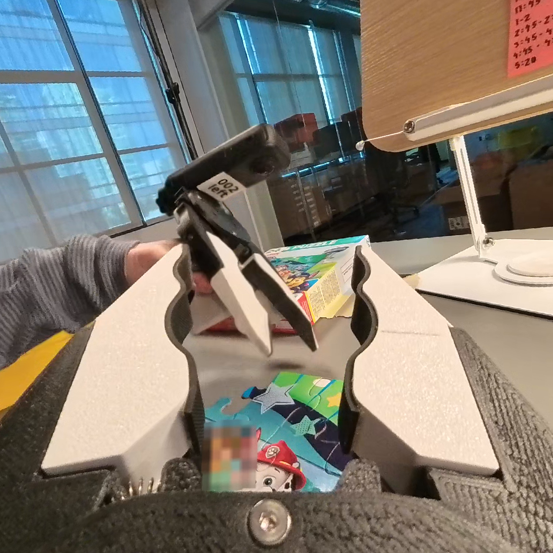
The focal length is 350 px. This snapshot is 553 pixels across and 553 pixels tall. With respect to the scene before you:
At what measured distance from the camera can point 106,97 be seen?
3159 millimetres

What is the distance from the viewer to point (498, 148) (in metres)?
3.627

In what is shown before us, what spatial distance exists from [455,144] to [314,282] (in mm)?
202

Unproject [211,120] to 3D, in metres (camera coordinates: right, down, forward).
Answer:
(-0.658, -1.573, 3.531)

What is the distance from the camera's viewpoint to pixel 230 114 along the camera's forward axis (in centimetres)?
369.5

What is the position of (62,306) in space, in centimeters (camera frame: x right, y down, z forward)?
(-19.0, 2.6, 31.0)

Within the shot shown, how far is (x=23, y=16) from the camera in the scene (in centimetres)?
271.7

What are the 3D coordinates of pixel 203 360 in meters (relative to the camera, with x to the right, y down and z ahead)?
(-0.078, 0.089, 0.373)

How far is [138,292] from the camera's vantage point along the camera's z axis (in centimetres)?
10.5

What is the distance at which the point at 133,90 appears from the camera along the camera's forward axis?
334.3 centimetres

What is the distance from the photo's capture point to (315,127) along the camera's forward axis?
4384 millimetres

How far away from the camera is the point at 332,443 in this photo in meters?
0.209

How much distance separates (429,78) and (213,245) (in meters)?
0.282

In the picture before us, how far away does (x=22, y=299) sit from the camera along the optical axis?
0.297 meters
